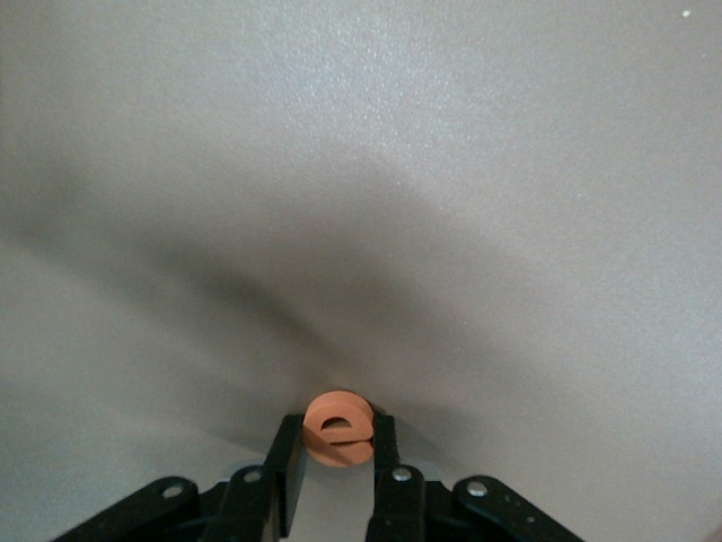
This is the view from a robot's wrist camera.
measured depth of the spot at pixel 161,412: 6.0 inches
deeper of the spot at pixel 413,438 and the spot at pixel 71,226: the spot at pixel 413,438
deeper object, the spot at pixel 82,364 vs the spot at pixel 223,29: the spot at pixel 82,364
